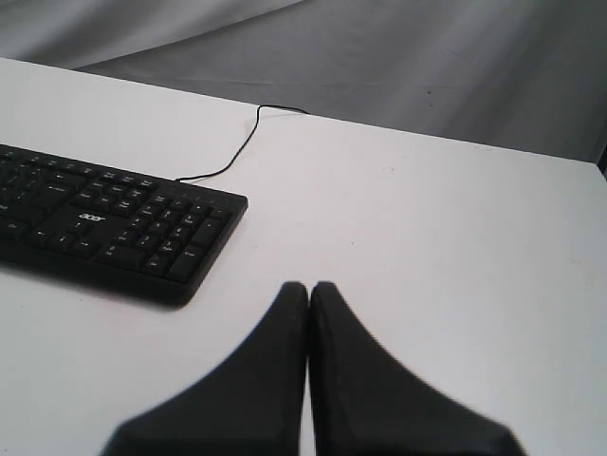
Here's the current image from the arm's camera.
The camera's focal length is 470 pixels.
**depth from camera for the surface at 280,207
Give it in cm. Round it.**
about 49 cm

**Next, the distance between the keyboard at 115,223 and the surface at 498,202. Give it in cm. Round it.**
about 41 cm

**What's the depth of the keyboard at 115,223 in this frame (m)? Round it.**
about 0.39 m

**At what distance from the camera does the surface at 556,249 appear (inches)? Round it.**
about 19 in

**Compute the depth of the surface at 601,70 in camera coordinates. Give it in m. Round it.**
about 1.09 m

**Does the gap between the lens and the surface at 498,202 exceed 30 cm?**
yes

